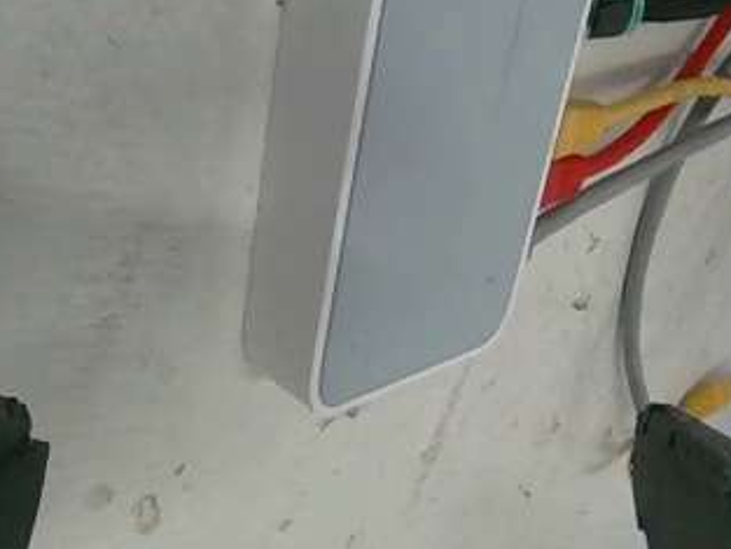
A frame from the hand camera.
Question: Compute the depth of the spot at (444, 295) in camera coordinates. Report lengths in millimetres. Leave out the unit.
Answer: 228

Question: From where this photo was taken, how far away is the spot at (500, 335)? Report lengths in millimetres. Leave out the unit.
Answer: 309

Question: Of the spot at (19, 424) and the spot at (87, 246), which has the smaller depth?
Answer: spot at (19, 424)

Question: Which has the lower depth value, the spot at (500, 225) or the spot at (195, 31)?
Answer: spot at (195, 31)

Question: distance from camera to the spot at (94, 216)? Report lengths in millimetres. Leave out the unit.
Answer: 177

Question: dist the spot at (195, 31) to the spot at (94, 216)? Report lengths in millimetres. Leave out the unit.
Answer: 36

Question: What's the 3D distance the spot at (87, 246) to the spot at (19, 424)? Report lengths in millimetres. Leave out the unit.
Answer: 46

